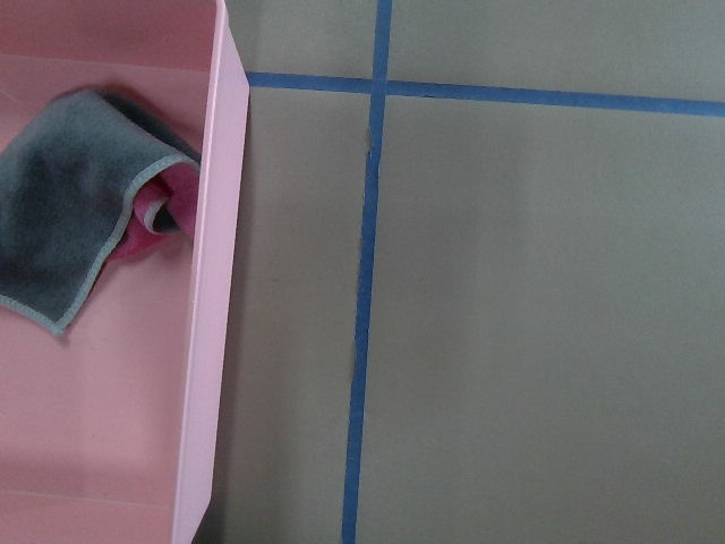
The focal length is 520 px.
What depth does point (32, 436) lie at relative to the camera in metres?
0.365

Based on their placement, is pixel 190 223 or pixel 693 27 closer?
pixel 190 223

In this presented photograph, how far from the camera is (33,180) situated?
32.9 cm

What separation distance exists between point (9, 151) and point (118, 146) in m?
0.081

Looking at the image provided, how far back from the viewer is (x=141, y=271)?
36.8 cm

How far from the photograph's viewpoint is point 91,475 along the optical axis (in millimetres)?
365

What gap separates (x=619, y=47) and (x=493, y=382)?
0.252m

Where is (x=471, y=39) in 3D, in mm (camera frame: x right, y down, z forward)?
(76, -163, 369)

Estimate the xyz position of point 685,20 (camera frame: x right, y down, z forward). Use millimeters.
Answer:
(227, -176, 368)

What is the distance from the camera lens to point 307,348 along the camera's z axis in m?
0.367

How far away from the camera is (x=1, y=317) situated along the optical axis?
368 mm

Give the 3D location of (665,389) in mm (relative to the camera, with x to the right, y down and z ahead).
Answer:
(211, 83, 366)

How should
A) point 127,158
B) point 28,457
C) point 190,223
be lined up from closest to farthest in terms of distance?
point 127,158 < point 190,223 < point 28,457

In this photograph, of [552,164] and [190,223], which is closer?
[190,223]

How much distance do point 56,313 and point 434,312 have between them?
0.858 ft

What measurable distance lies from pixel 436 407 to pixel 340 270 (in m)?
0.117

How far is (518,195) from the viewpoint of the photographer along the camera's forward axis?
368 millimetres

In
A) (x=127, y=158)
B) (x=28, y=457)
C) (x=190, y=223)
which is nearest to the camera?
(x=127, y=158)

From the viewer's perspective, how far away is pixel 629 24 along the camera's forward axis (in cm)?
36.8

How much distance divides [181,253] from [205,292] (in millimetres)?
92

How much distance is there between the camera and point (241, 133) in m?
0.354

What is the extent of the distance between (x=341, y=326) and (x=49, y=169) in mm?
211
